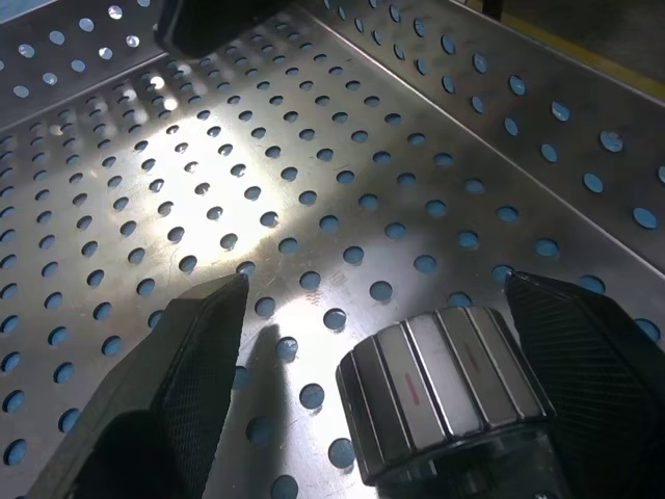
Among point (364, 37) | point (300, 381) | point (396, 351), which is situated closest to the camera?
point (396, 351)

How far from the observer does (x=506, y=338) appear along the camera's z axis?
0.257 ft

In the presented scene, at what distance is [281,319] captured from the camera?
119mm

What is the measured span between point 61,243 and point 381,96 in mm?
137

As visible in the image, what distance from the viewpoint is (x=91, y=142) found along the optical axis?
18.4 centimetres

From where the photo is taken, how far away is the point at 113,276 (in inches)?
5.40

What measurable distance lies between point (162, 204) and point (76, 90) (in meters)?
0.108

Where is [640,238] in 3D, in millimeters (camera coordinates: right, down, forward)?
(88, -4, 114)

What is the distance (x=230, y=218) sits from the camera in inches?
5.65

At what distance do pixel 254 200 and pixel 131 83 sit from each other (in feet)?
0.383

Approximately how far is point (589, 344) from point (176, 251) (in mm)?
120

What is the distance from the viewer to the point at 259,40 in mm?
207

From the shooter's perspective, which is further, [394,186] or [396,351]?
[394,186]

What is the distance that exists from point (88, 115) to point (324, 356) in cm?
17.4

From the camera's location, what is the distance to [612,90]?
0.351 feet

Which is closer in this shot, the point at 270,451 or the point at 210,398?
the point at 210,398

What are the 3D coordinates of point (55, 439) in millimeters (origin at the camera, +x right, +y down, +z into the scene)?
(-73, 49, 107)

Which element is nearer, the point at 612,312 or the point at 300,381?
the point at 612,312

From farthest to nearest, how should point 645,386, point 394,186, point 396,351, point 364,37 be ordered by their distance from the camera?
point 364,37
point 394,186
point 396,351
point 645,386

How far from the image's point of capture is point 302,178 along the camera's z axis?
149 millimetres

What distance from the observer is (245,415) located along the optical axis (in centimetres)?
10.4

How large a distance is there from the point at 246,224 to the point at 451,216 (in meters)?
0.068

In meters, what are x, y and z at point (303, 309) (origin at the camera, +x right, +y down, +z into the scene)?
(-0.008, 0.016, 0.120)
